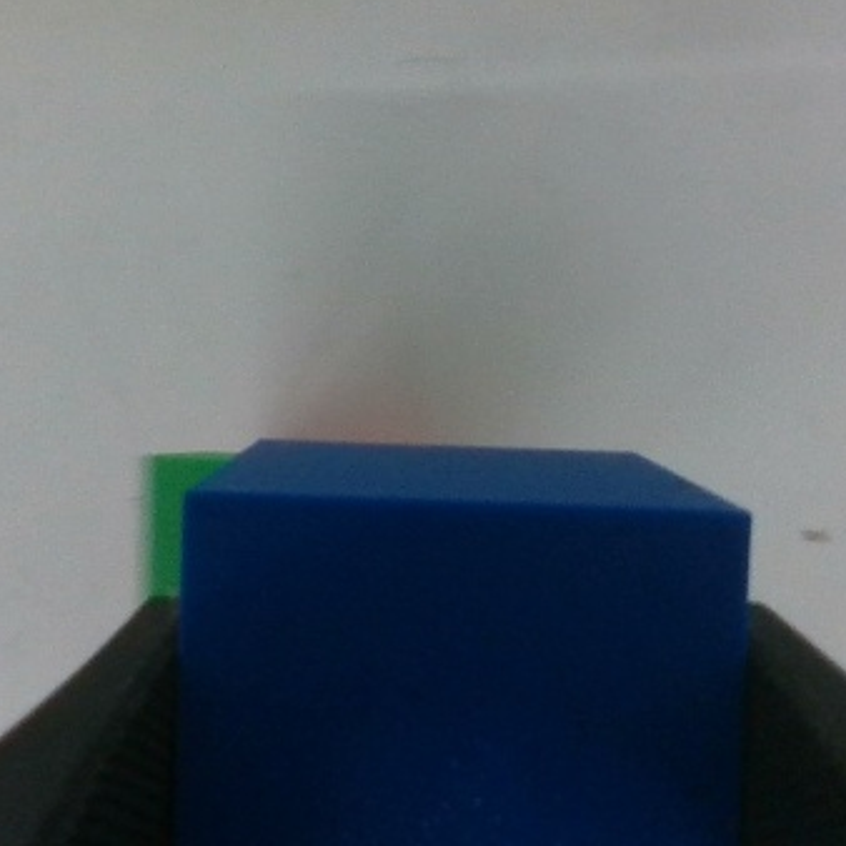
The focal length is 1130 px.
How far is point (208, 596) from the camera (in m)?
0.112
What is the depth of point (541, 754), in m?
0.111
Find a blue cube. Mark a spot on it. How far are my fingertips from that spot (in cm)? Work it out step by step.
Where the fingertips would meet: pixel (433, 706), depth ~ 11.9 cm
Blue cube: pixel (466, 606), depth ~ 11.2 cm
Forward = object depth - fingertip depth = 11.2 - 11.9 = -0.7 cm
Right of the fingertips ~ 0.3 cm
Down from the fingertips ~ -1.2 cm
Straight-line distance = sqrt(forward**2 + right**2 + down**2) = sqrt((-0.7)**2 + 0.3**2 + (-1.2)**2) = 1.4 cm
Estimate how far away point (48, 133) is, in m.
0.316
